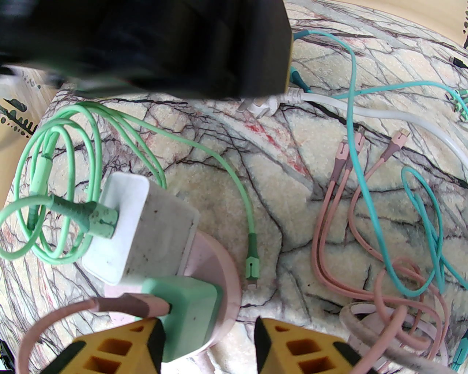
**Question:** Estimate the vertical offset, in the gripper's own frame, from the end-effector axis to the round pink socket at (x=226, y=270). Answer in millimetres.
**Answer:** The gripper should go 21 mm down.

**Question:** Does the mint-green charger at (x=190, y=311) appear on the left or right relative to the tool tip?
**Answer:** For the mint-green charger at (x=190, y=311), it's left.

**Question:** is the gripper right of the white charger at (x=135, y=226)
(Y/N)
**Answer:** Y

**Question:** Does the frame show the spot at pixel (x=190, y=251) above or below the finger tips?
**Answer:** In the frame, the spot at pixel (x=190, y=251) is above the finger tips.

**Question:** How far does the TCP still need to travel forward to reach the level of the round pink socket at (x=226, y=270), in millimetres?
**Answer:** Approximately 45 mm.

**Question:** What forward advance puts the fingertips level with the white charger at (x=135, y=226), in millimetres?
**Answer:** The white charger at (x=135, y=226): 27 mm.

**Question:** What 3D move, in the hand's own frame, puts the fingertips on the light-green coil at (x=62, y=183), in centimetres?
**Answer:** The gripper should go 19.8 cm to the left, 3.5 cm down and 19.3 cm forward.

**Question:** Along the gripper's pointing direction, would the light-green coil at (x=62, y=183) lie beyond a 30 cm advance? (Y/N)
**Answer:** N

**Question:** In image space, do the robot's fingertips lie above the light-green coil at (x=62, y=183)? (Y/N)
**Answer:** N.

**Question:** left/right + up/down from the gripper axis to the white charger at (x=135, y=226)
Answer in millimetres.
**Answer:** To center the white charger at (x=135, y=226) on the tool axis, the gripper moves 35 mm to the left and 23 mm up.

